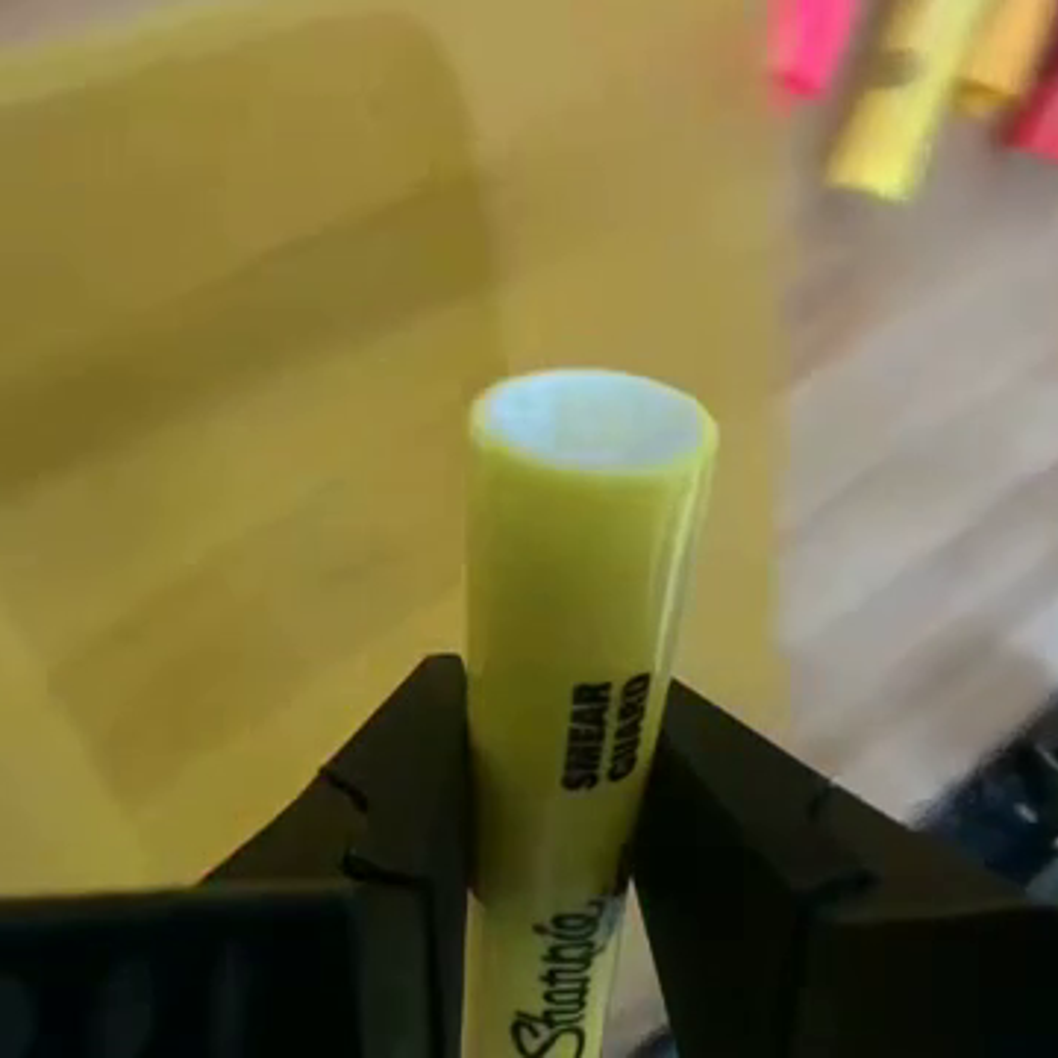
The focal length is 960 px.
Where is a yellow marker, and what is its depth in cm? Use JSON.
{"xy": [889, 133], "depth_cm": 20.3}
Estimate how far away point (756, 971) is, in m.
0.07
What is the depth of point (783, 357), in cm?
23.7
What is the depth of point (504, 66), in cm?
17.0
